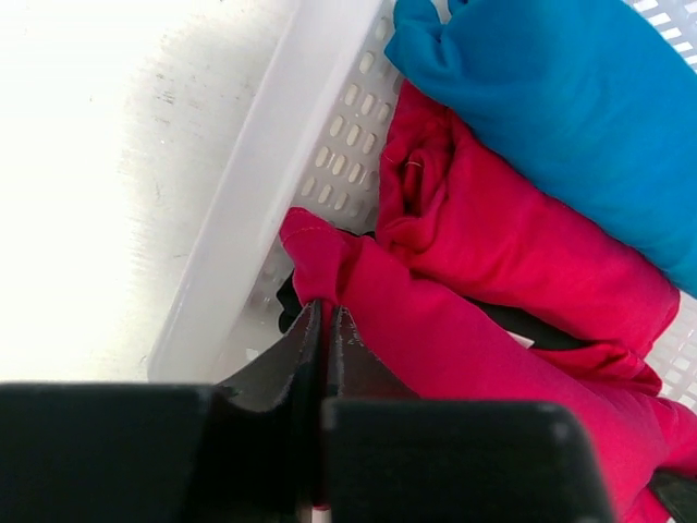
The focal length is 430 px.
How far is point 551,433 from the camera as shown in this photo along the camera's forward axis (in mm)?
32

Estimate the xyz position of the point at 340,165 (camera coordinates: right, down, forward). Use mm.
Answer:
(-3, -49, 211)

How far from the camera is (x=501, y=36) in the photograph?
0.15 meters

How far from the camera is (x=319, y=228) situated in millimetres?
166

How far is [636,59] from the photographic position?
0.520 ft

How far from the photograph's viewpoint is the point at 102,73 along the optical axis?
166 millimetres

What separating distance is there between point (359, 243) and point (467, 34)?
0.09 m

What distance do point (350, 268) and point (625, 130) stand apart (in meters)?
0.12

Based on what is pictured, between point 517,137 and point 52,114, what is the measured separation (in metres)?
0.19

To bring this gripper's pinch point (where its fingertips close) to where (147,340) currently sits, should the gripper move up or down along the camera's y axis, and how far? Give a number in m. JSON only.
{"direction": "down", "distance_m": 0.020}

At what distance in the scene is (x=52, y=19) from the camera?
0.509ft

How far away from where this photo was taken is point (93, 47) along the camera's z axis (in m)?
0.16

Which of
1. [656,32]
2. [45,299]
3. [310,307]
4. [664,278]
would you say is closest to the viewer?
[310,307]

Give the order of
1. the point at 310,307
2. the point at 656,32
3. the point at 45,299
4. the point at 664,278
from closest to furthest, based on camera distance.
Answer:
the point at 310,307, the point at 656,32, the point at 45,299, the point at 664,278

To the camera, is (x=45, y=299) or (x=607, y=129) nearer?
(x=607, y=129)

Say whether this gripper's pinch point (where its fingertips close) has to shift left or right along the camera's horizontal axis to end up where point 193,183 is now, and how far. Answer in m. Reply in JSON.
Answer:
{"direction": "left", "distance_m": 0.064}

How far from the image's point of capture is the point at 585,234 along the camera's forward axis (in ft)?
0.71

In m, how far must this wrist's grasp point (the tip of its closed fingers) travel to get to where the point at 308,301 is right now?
0.01

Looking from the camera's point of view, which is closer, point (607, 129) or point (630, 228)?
point (607, 129)

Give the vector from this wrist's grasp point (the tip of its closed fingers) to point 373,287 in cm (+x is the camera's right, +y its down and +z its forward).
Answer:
(1.6, -0.9, 1.9)

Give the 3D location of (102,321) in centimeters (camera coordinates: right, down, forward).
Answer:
(-11.6, 2.7, 20.1)

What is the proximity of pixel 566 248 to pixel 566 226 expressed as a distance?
0.01 meters

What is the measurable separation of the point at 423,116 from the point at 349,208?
0.192 ft

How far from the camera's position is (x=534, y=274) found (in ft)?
0.68

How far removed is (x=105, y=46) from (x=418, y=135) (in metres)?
0.13

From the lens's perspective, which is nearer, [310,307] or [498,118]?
[310,307]

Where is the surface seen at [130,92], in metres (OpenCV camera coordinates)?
(-0.088, -0.070, 0.172)
